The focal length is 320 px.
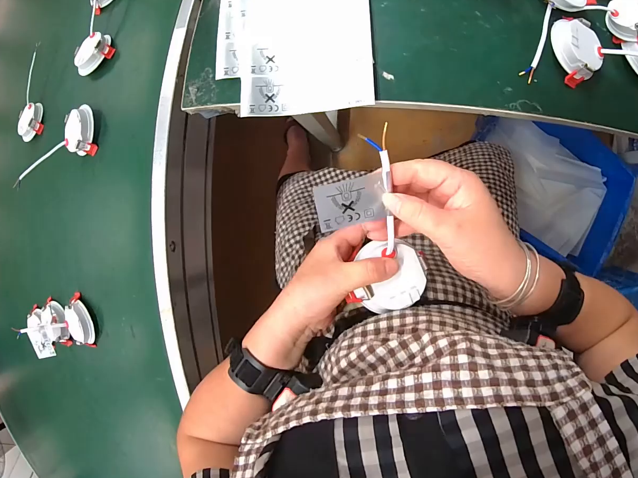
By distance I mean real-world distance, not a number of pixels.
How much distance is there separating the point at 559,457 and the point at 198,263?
461mm

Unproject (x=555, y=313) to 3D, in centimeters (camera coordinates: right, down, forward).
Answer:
(19.8, 7.1, 21.8)

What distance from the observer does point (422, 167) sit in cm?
22.2

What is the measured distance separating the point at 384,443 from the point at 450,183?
180mm

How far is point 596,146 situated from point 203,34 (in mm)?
1195

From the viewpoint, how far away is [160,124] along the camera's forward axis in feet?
1.133

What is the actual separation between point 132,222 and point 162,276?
0.079 meters

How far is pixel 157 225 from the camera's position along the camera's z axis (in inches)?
14.21

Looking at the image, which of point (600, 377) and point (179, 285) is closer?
point (600, 377)

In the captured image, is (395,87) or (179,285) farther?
(179,285)

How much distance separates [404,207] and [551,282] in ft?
0.451

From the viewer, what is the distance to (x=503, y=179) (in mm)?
497

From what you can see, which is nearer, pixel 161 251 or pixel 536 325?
pixel 536 325

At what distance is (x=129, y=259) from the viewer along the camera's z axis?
37.9cm

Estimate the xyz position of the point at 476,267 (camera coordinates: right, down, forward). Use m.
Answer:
(0.110, 0.022, 0.210)

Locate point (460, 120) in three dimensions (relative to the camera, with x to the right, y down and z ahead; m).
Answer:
(0.448, -0.383, 0.920)

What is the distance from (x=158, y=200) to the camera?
0.356 m

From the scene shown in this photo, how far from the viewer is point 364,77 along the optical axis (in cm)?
26.7

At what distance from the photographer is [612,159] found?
2.496ft

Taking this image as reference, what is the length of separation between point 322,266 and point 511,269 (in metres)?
0.155

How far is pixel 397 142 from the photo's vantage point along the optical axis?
3.384ft
